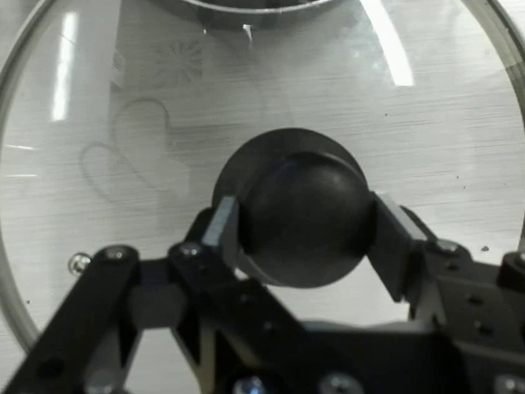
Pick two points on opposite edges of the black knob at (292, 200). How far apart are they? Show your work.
True size ≈ 6.0 cm
Endpoints: (264, 133), (327, 283)
Size in the image = √((327 - 264)² + (283 - 133)²) = 163 px
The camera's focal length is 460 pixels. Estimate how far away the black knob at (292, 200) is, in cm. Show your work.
Distance = focal length · true size / size in the image = 460 · 6.0 / 163 = 16.9 cm
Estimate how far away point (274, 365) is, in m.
0.075
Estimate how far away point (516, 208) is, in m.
0.385
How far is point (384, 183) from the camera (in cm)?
38.0
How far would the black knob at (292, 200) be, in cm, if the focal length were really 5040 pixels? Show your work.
Distance = focal length · true size / size in the image = 5040 · 6.0 / 163 = 185.5 cm
